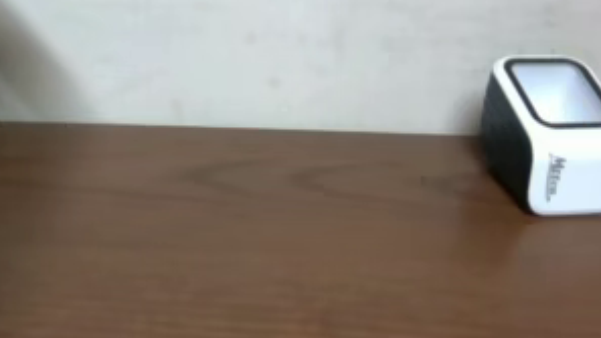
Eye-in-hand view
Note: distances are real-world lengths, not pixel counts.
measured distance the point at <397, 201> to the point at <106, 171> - 23 centimetres
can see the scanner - Yes
